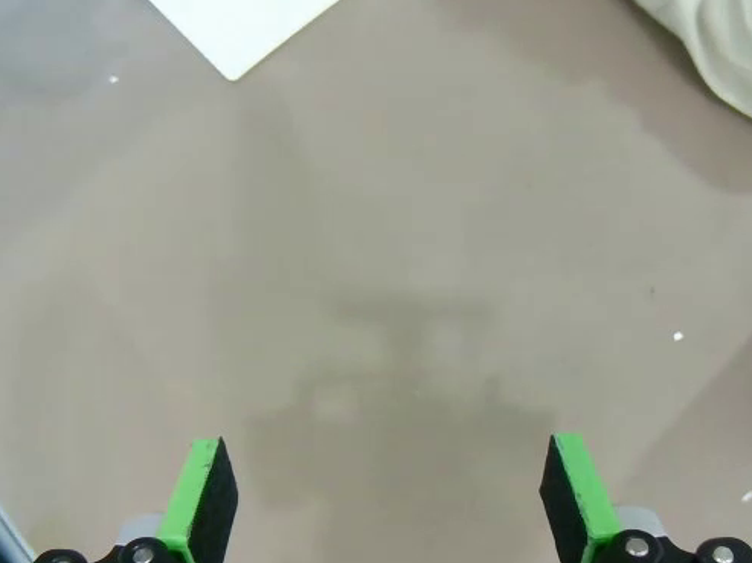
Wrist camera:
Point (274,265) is 0.0 cm above the table.
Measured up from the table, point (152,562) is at 19.1 cm.
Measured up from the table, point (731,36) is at 6.2 cm.
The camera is 27.9 cm above the table.
